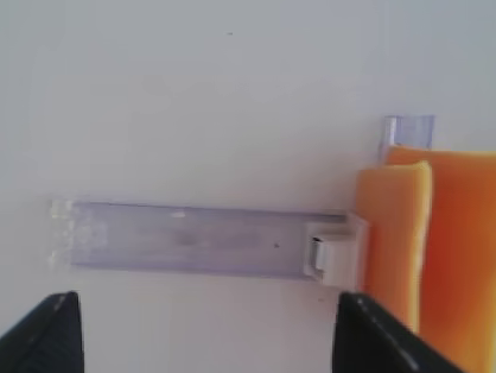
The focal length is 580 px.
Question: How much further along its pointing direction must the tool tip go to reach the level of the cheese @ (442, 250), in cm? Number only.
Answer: 9.5

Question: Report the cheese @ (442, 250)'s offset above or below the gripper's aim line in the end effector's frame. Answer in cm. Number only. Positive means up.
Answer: -3.5

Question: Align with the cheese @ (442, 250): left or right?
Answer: right

